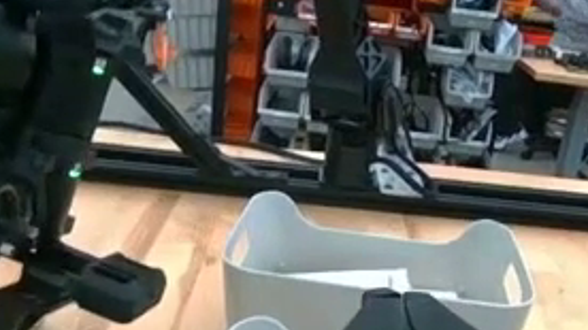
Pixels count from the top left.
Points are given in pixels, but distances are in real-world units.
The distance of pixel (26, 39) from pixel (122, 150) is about 448 mm.
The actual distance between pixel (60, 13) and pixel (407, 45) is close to 2000 mm.
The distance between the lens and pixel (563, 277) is 608 mm.
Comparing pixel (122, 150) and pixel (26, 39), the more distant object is pixel (122, 150).
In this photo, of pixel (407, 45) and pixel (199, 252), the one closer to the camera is pixel (199, 252).
